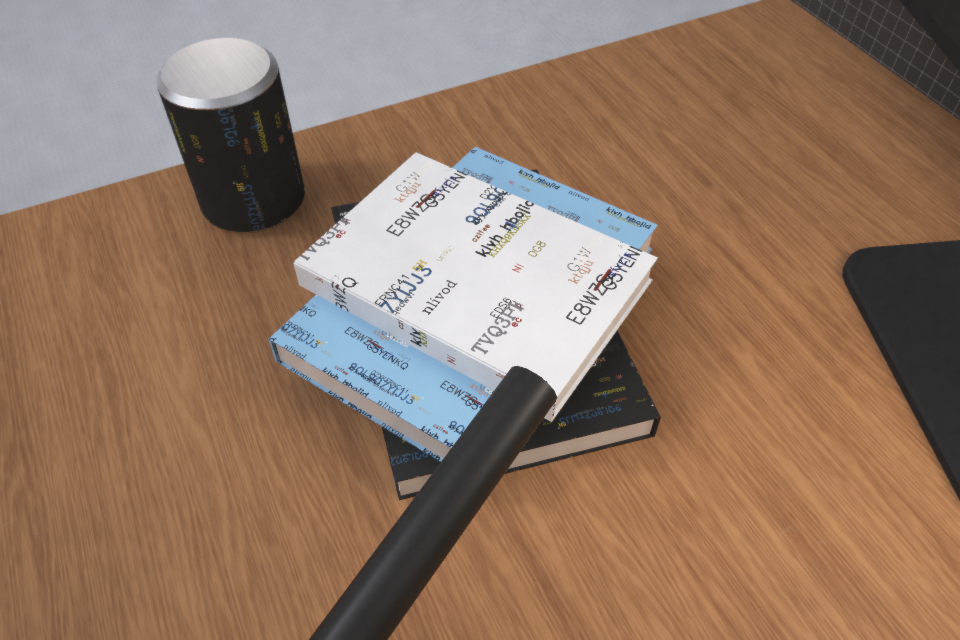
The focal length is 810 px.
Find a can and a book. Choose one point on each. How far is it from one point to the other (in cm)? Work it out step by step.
Can: pixel (233, 133), depth: about 49.8 cm
Book: pixel (478, 276), depth: about 45.5 cm
Difference in the image plane: about 17.5 cm
Depth difference = 49.8 - 45.5 = 4.3 cm
Total distance = sqrt(difference in the image plane^2 + depth difference^2) = sqrt(17.5^2 + 4.3^2) = 18.0 cm
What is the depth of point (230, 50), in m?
0.514
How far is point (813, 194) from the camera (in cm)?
59.1
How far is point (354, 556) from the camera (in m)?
0.416
